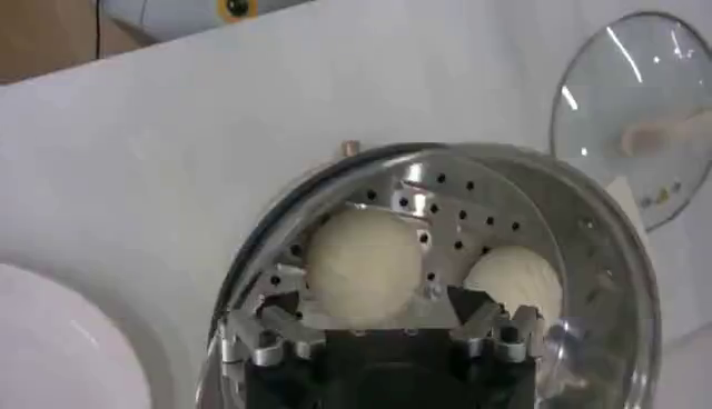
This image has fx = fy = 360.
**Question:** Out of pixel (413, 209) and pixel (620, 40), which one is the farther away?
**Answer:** Pixel (620, 40)

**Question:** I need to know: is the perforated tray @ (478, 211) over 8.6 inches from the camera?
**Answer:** Yes

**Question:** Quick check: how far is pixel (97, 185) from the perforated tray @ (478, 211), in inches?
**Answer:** 13.6 inches

